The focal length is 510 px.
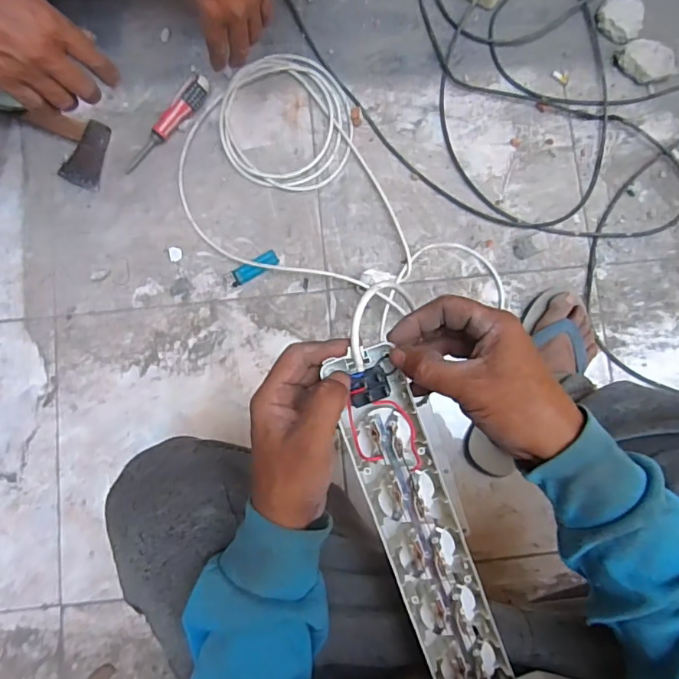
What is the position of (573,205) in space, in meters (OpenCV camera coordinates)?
(0.356, -0.204, 0.766)

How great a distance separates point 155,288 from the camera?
2.503 ft

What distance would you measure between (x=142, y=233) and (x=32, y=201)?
0.170m

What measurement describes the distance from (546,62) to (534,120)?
0.099 meters

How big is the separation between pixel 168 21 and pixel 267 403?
74.5 centimetres

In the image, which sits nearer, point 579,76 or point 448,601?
point 448,601

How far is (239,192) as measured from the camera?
0.771 m

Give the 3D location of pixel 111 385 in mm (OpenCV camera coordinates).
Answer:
(-324, 65, 745)

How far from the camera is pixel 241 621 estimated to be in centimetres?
33.0

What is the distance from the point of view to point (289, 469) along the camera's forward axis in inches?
12.70

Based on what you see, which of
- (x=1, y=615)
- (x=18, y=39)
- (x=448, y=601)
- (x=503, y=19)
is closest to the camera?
(x=448, y=601)

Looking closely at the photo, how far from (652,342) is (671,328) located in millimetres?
37

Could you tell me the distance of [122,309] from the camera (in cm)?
76.0

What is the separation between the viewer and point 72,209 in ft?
2.543

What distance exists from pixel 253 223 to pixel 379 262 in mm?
196

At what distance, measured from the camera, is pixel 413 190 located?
0.766 m

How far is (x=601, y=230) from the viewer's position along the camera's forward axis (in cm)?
75.6

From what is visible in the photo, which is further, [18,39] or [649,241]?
[649,241]

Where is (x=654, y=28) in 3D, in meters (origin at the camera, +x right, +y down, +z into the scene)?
(0.491, -0.484, 0.775)

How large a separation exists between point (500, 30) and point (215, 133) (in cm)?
47.5

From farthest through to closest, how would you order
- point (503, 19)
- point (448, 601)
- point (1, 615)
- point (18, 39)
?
1. point (503, 19)
2. point (1, 615)
3. point (18, 39)
4. point (448, 601)

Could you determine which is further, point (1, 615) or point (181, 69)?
point (181, 69)

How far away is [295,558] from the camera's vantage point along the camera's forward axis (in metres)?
0.338
